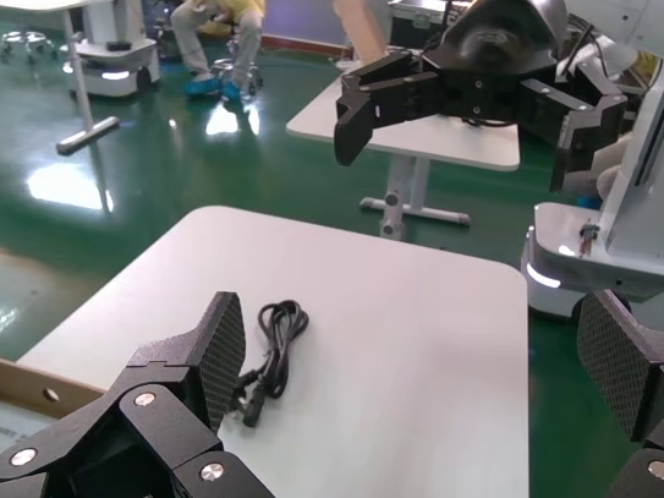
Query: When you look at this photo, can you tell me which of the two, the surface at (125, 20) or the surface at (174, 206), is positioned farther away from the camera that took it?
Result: The surface at (125, 20) is the farther one.
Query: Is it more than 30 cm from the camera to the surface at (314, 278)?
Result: yes
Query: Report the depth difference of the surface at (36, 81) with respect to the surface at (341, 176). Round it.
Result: Approximately 84 cm.
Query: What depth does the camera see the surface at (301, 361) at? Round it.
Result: 66 cm or so.
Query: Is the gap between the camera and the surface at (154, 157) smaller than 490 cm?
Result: yes
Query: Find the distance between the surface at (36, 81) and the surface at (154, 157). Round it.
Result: Estimated: 143 cm.
